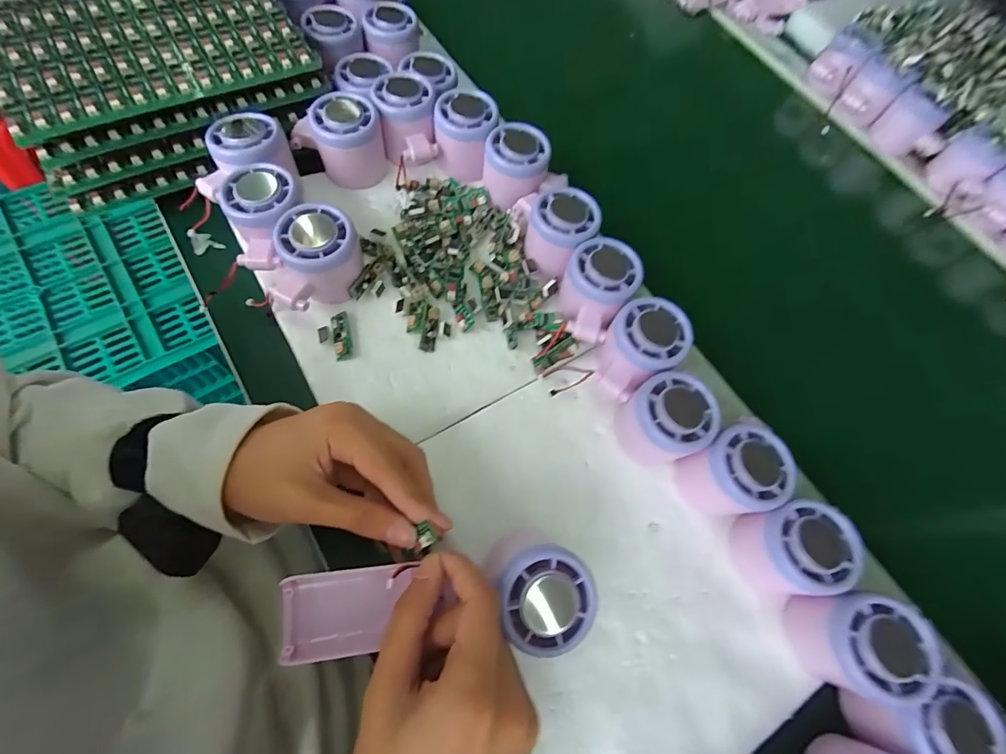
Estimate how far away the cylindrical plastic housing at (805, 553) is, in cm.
28.6
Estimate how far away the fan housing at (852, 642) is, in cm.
26.4
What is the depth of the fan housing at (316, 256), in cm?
33.0
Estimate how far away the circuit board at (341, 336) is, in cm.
33.7
